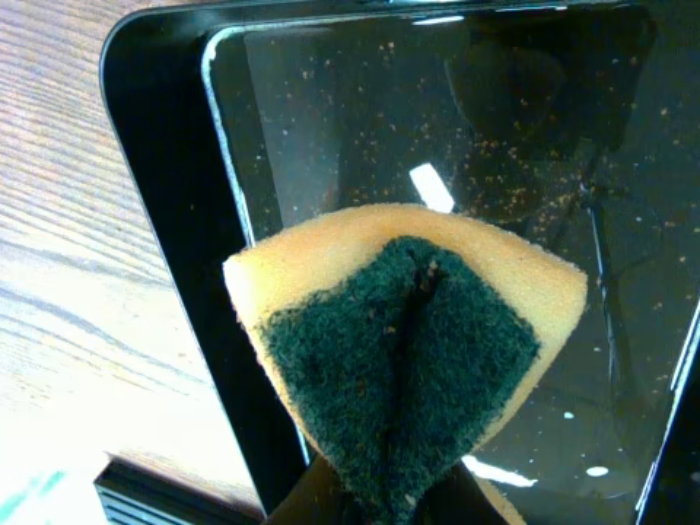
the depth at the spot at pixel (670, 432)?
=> Close to 18.1 centimetres.
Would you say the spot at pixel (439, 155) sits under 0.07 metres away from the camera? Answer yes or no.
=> no
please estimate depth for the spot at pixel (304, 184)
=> 18.2 centimetres from the camera.
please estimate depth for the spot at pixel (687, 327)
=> The spot at pixel (687, 327) sits about 15.7 centimetres away.
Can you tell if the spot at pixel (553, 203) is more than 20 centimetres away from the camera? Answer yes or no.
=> no
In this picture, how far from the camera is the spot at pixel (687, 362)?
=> 16.3 centimetres from the camera.
